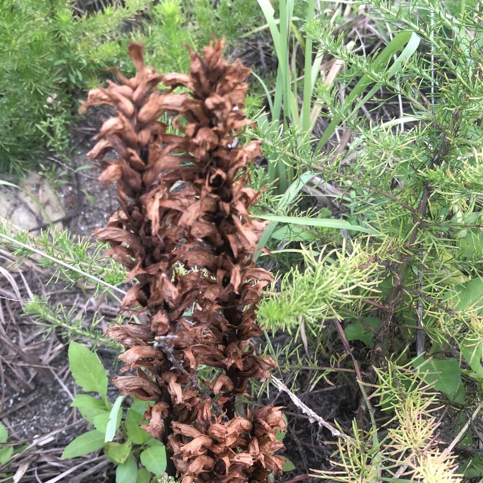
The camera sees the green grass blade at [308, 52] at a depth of 46.8 centimetres.
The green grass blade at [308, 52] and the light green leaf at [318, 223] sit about 12.5 centimetres from each other.
